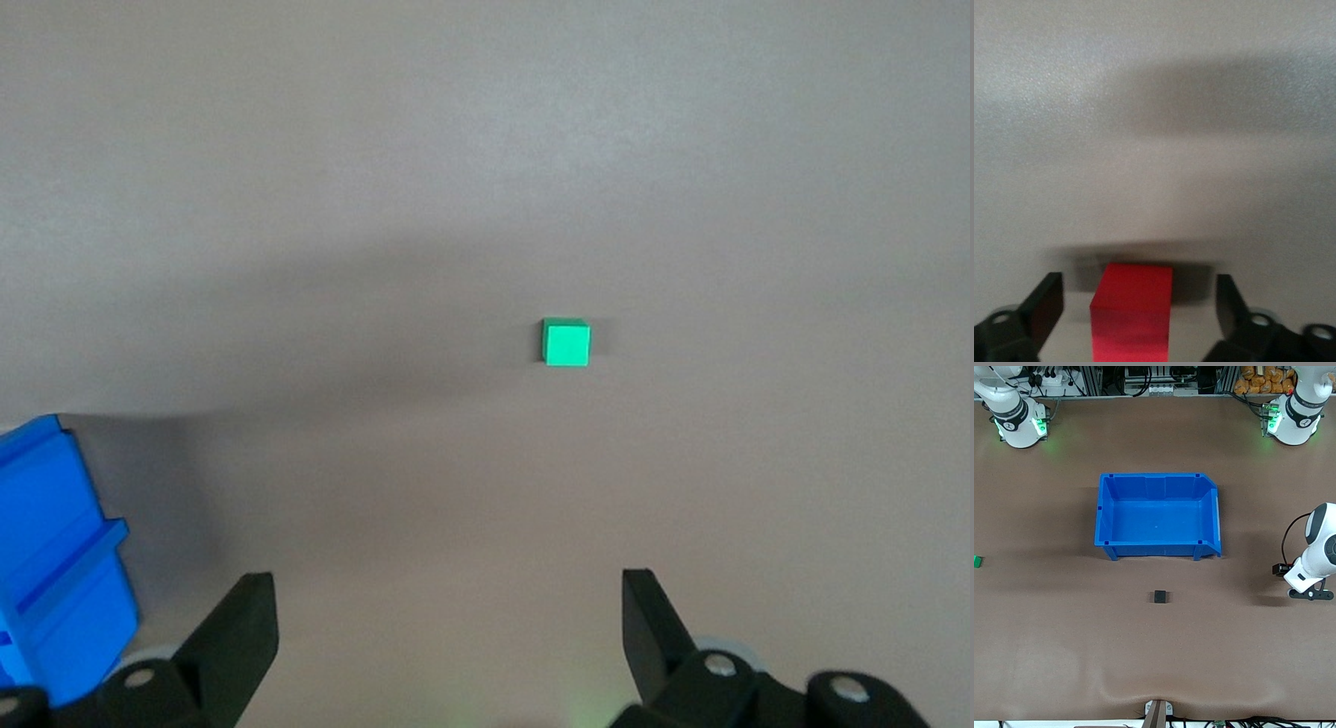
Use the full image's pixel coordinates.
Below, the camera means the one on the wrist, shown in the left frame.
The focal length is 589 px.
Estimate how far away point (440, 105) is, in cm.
46.9
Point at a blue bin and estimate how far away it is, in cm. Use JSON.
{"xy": [61, 568], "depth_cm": 49.6}
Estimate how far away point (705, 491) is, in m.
0.58
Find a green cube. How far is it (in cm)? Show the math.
Position in the image: (564, 341)
Opposite edges: (540, 341), (589, 343)
Size in pixels = √((589 - 540)² + (343 - 341)²) = 49 px
Actual size ≈ 4.1 cm
Depth = focal length × actual size / size in pixels = 589 × 4.1 / 49 = 49.3 cm
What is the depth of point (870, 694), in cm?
9.2
